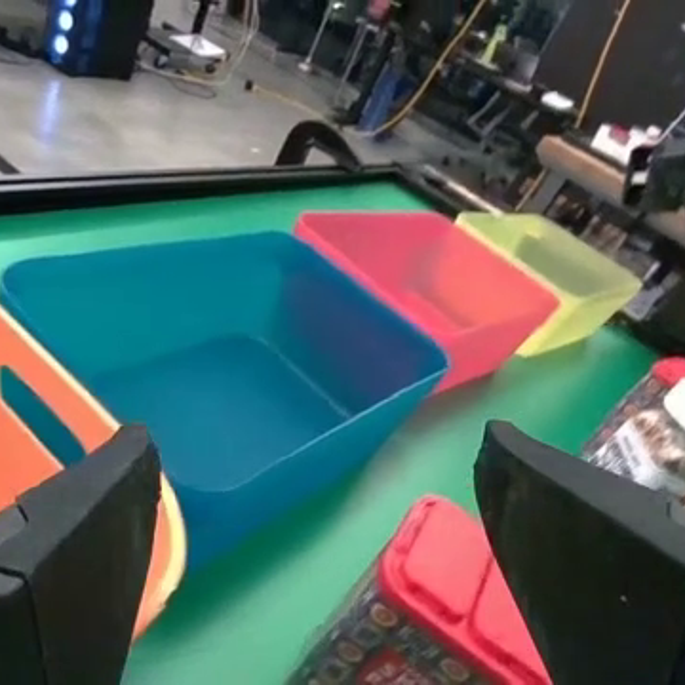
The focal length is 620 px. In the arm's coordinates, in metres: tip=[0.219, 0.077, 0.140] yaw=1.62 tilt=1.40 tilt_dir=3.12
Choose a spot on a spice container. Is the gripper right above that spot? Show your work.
Spice container: pixel (444, 590)
Spot straight below the gripper: below the picture
Offset right in the picture ≈ 0.066 m
Offset up in the picture ≈ 0.029 m
Picture right, in the arm's axes = (cos(yaw), sin(yaw)) = (cos(1.62), sin(1.62)) = (-0.049, 0.999)
Picture up, in the arm's axes = (-sin(yaw), cos(yaw)) = (-0.999, -0.049)
Move = offset right × picture right + offset up × picture up = 0.066 × (-0.049, 0.999) + 0.029 × (-0.999, -0.049) = (-0.032, 0.065) m
Goal = tip + move = (0.219, 0.077) + (-0.032, 0.065) = (0.187, 0.142) m
Length of the move = √((-0.032)² + 0.065²) = 0.072 m
Lined up (within 0.02 m)? 0.072 ≥ 0.02, so no
